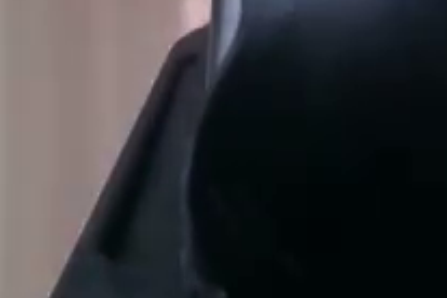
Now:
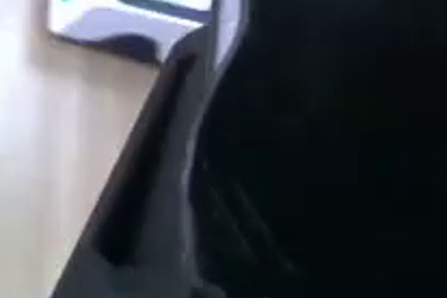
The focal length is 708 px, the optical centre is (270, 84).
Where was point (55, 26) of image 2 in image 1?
out of view
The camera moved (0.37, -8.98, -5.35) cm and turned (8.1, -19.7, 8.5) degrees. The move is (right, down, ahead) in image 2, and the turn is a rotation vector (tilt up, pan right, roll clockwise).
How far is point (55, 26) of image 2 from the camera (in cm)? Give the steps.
Match in image 1: out of view, so can't triangulate
Depth by eye ≈ 46.3 cm
